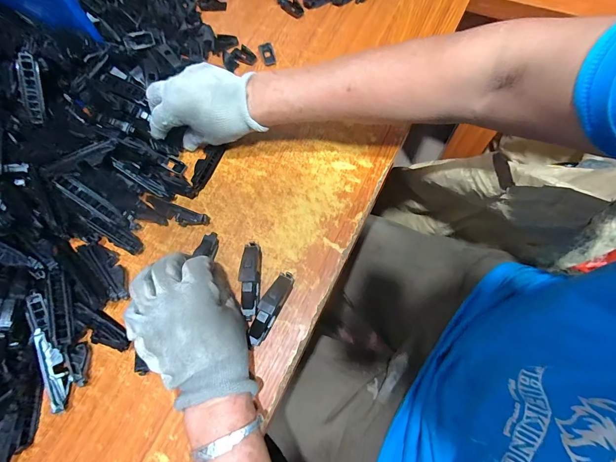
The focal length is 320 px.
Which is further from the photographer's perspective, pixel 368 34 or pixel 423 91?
pixel 368 34

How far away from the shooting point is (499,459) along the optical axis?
0.232 metres

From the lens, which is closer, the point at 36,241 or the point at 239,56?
the point at 36,241

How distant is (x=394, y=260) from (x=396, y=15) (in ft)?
1.187

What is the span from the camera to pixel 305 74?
0.308m

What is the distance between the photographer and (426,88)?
0.273 metres

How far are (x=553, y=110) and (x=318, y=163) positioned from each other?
0.766 feet

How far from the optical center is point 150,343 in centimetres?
27.3

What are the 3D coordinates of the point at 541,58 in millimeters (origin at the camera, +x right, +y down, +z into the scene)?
(165, -121, 225)

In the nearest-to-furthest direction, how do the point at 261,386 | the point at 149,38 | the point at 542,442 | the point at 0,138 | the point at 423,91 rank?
the point at 542,442 < the point at 423,91 < the point at 261,386 < the point at 0,138 < the point at 149,38

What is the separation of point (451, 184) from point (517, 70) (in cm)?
16.8

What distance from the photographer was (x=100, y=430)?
0.310 metres

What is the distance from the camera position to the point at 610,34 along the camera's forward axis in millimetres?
192

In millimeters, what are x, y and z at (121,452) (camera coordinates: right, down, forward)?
(-176, 208, 301)

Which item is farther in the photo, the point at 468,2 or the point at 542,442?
the point at 468,2

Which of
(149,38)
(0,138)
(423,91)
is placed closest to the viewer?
(423,91)

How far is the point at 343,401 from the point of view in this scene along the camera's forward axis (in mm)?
389

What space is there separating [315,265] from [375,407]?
0.183 m

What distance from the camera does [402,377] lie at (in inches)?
15.37

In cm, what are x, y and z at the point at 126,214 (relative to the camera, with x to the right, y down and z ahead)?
(-20.5, -1.8, 36.1)

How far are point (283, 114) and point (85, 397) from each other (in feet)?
1.139

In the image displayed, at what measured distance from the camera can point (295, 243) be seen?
0.361m

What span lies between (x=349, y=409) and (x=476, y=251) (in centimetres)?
27.0
